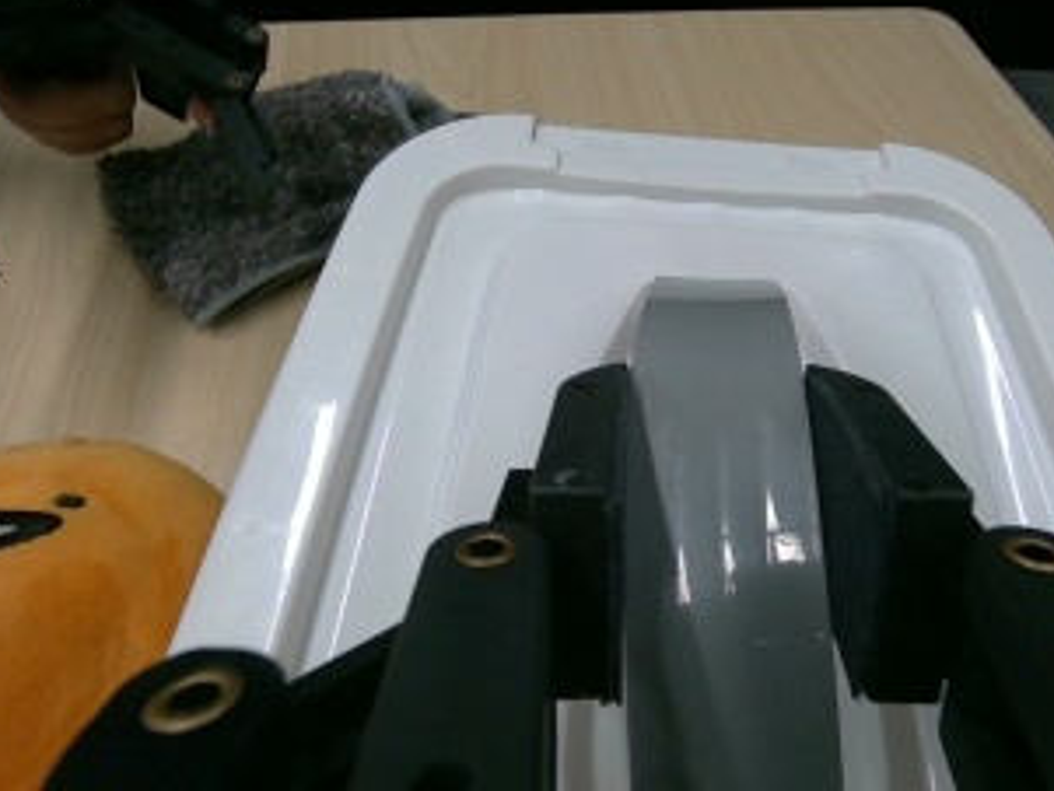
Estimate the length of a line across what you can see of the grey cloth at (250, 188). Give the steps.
Actual size: about 14.7 cm
Endpoints: (134, 255), (423, 90)
Size in pixels = sqrt((423 - 134)^2 + (255 - 90)^2) = 333 px
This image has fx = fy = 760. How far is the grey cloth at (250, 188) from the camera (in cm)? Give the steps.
Depth = focal length * actual size / size in pixels = 760 * 14.7 / 333 = 33.5 cm
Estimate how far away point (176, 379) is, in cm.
31.2
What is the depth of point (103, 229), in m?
0.36
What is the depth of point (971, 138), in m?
0.47
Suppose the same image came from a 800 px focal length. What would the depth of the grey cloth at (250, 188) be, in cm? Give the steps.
Depth = focal length * actual size / size in pixels = 800 * 14.7 / 333 = 35.3 cm
